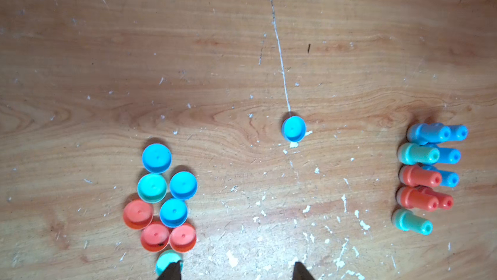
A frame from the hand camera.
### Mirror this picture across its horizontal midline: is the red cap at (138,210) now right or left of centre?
Left.

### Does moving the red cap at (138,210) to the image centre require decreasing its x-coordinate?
No.

